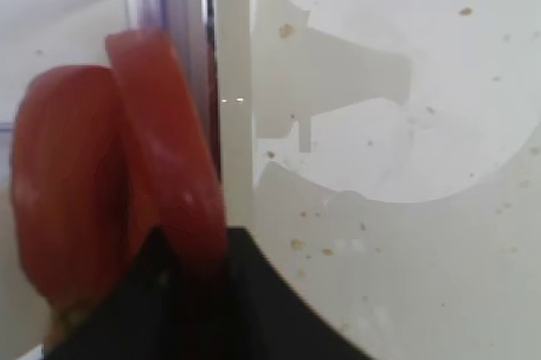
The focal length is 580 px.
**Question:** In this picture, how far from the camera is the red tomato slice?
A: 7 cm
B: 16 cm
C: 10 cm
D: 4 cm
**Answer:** C

